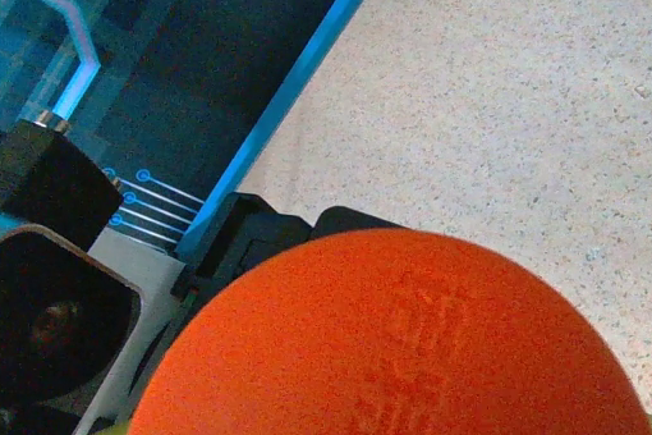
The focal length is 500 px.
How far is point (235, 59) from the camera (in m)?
0.682
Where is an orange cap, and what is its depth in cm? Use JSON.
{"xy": [389, 379], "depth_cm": 5.0}
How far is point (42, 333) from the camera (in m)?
0.075
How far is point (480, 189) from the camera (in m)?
0.422
